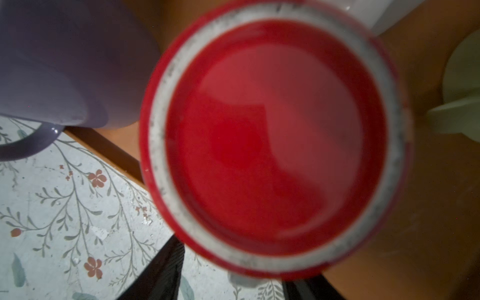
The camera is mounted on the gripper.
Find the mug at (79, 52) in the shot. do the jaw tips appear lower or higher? lower
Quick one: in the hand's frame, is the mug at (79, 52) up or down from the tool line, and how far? up by 90 mm
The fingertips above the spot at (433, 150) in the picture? no
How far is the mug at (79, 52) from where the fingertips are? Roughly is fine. 114 mm
